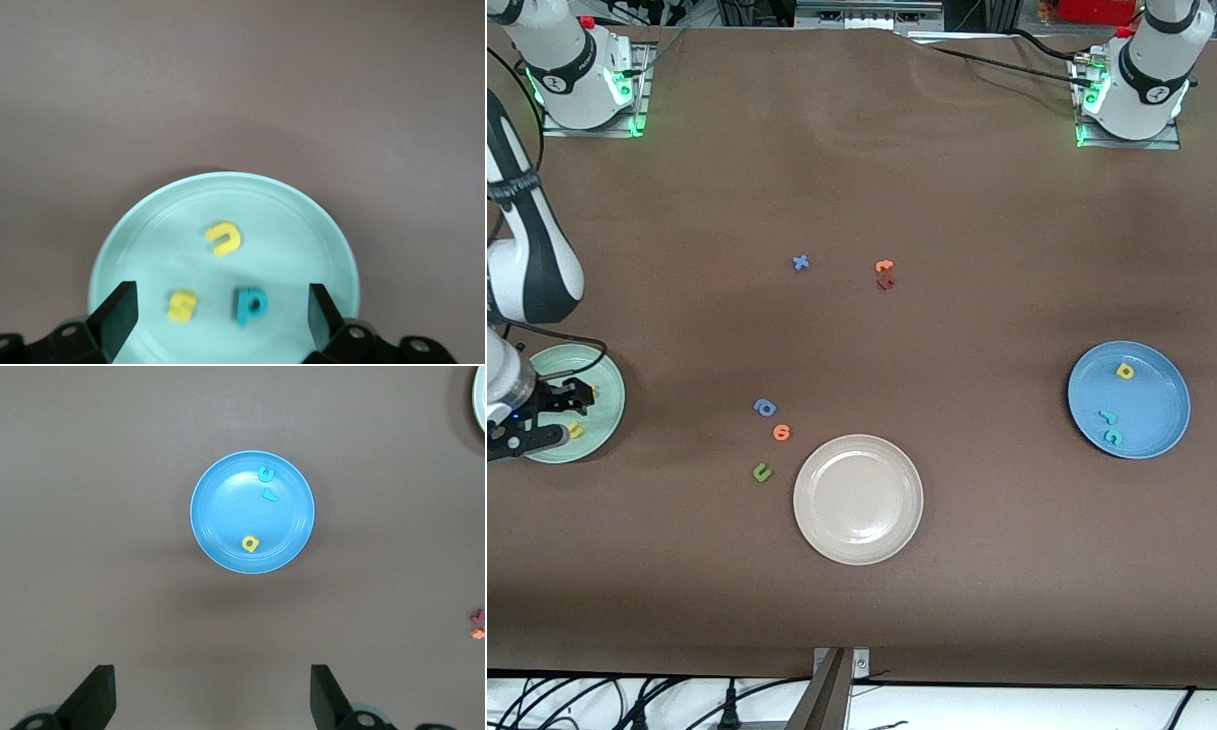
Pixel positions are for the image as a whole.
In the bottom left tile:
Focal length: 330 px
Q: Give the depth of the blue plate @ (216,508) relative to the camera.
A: about 54.7 cm
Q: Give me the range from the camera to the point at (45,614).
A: about 59.8 cm
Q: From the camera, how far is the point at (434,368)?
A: about 49.8 cm
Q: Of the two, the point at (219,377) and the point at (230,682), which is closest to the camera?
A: the point at (219,377)
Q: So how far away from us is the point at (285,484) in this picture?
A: about 53.6 cm
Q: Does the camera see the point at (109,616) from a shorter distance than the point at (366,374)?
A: no
